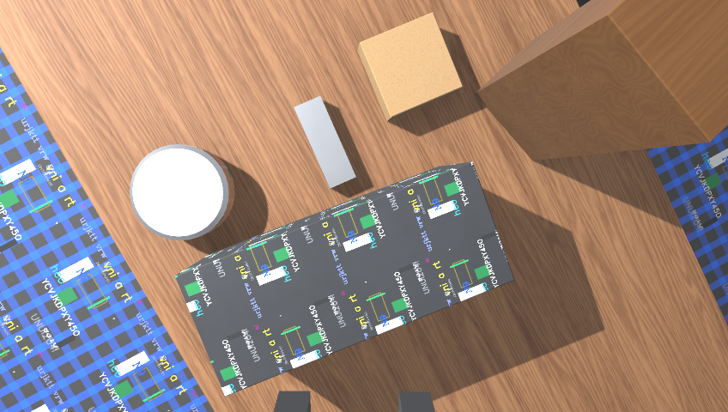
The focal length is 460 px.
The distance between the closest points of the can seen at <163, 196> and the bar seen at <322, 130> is 0.080 metres.
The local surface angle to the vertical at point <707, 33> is 90 degrees.
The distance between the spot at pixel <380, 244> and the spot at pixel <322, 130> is 0.138 metres.
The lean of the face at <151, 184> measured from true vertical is 90 degrees.
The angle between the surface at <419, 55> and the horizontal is 0 degrees.
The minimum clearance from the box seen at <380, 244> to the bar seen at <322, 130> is 0.018 metres.
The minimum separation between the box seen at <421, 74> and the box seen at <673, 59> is 0.020 metres.
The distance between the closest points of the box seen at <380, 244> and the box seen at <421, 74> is 0.059 metres.
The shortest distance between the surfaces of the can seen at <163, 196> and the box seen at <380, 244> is 0.019 metres.
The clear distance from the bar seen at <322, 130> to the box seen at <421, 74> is 0.050 metres.
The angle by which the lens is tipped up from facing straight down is 6 degrees.
